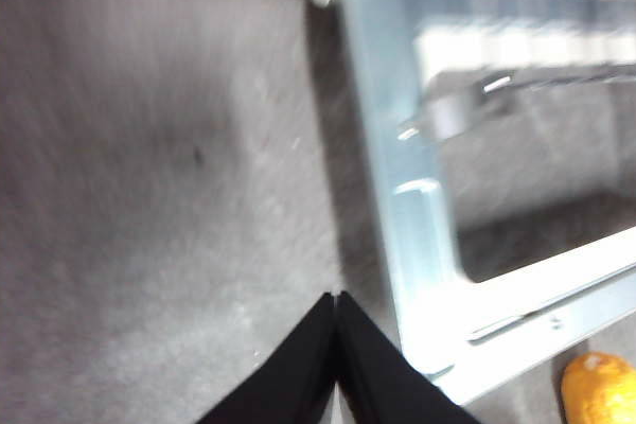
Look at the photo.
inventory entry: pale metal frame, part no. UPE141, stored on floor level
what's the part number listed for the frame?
UPE141

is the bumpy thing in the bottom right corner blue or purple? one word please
orange

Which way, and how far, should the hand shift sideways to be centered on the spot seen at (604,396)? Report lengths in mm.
Best guess: 142 mm right.

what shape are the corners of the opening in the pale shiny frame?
the corner in view is rounded.

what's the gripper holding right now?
it doesn't seem to be holding anything.

